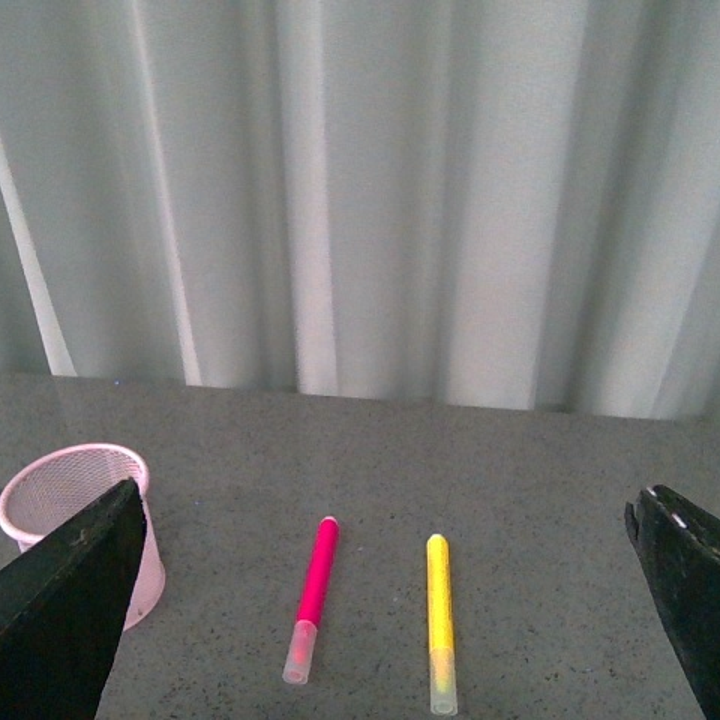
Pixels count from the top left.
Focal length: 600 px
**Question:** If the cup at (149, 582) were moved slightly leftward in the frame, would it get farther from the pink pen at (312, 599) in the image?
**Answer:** yes

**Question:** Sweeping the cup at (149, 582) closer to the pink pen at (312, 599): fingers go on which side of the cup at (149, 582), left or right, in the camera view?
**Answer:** left

